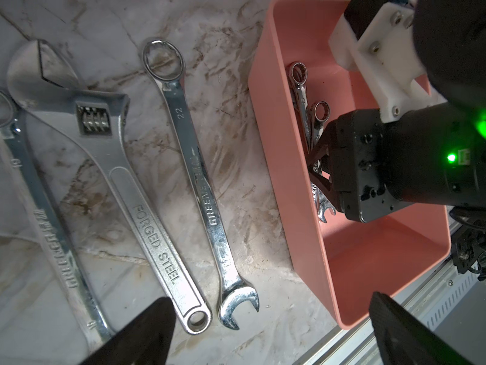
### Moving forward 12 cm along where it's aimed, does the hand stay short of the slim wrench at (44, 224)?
No.

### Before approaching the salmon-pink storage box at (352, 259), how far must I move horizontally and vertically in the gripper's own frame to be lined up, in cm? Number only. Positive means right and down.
(9.4, 9.1)

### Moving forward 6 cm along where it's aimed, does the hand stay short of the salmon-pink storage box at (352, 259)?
Yes.

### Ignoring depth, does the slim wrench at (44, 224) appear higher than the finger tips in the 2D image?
Yes.

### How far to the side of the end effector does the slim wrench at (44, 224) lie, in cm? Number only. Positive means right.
-16.9

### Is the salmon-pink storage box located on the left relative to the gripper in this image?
No.

